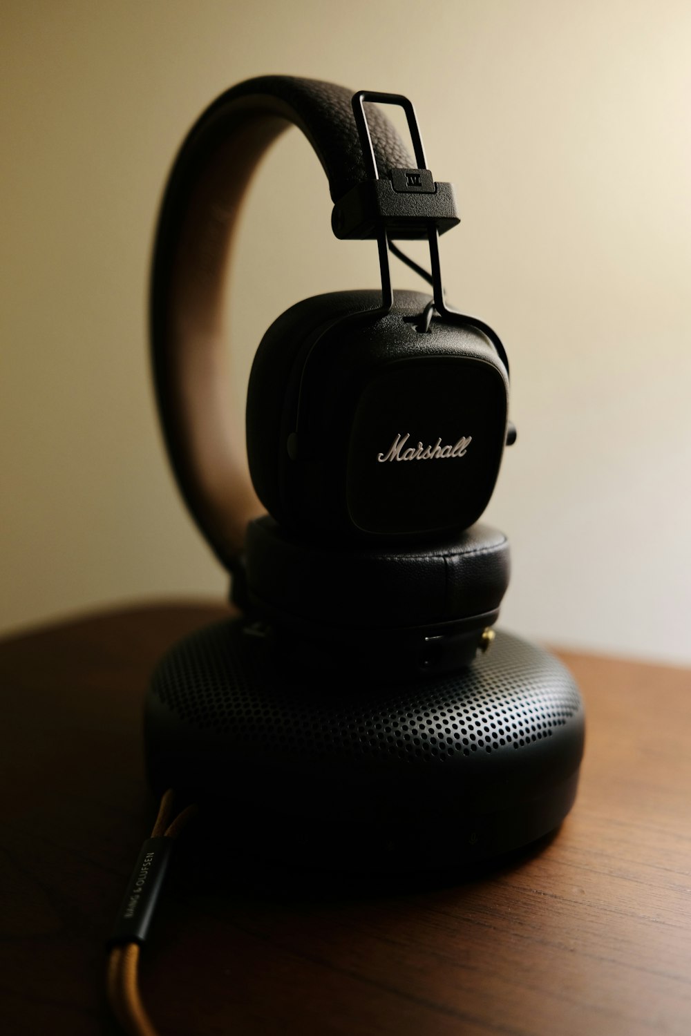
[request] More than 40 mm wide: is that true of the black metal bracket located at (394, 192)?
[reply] no
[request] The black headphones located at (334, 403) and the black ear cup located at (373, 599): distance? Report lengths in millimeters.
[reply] 55 mm
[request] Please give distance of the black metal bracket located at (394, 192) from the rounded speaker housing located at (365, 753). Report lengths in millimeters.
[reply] 148 mm
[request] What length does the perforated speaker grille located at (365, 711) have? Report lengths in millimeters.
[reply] 119 mm
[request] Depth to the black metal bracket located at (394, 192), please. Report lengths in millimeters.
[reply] 324 mm
